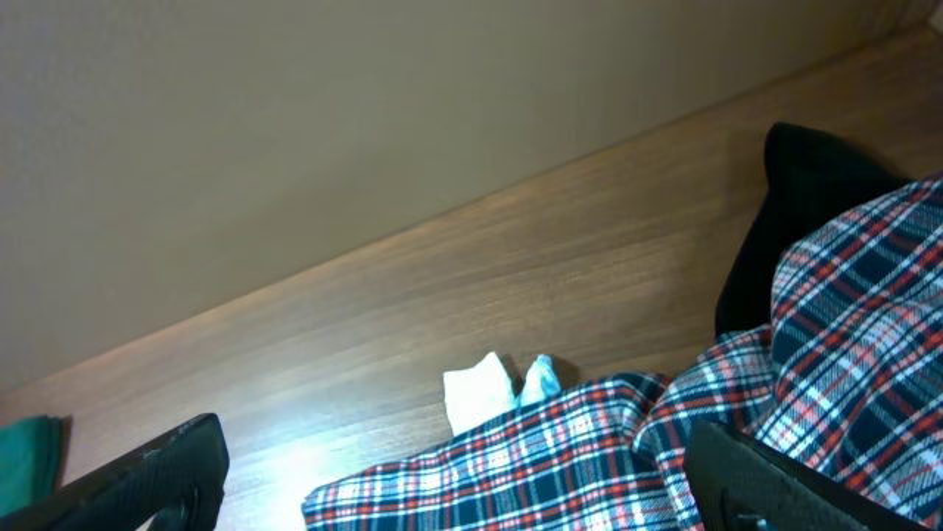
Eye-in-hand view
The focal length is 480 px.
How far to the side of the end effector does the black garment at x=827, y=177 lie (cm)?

Right 30.1 cm

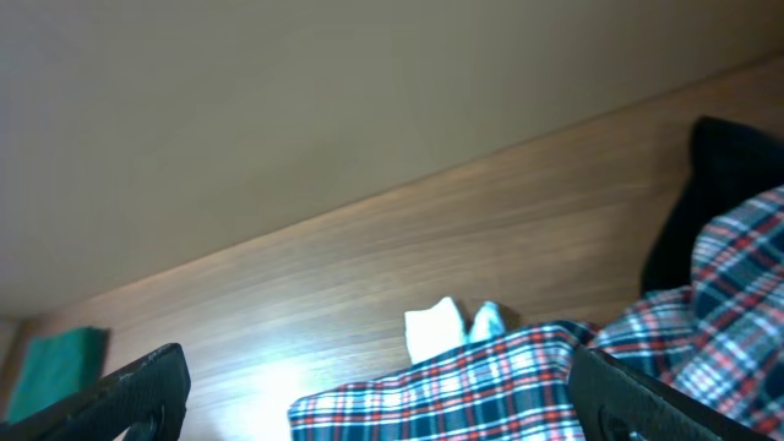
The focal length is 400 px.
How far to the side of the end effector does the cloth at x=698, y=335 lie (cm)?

Right 23.9 cm

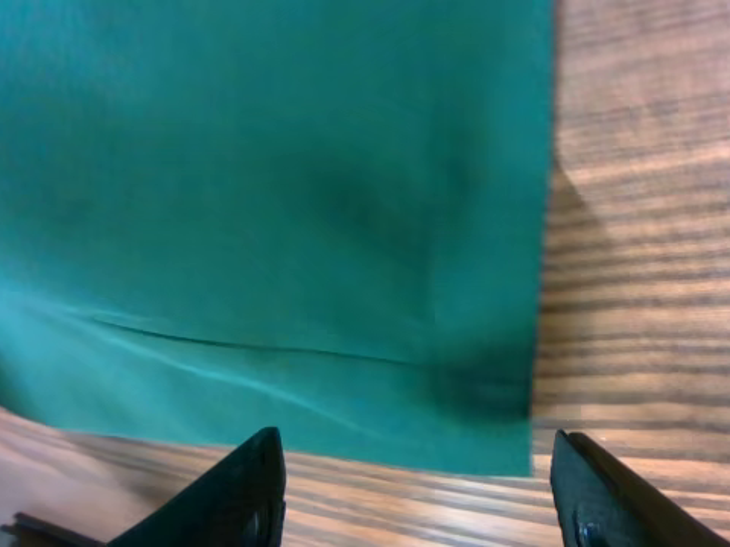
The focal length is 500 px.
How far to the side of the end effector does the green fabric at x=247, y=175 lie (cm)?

Left 4.6 cm

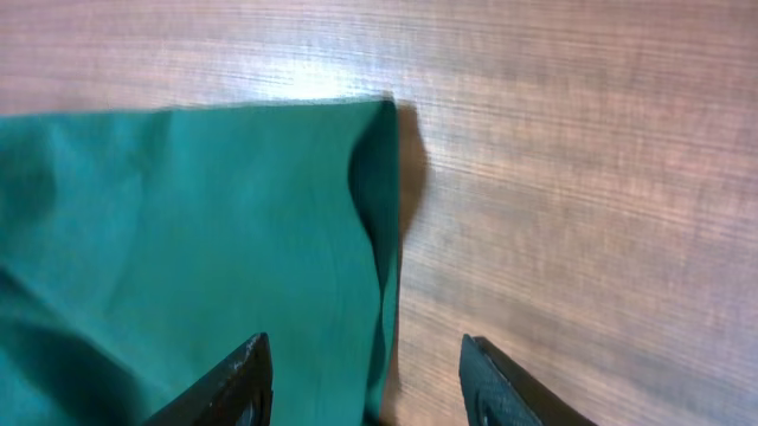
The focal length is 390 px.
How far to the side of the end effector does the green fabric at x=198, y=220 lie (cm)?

Left 10.2 cm

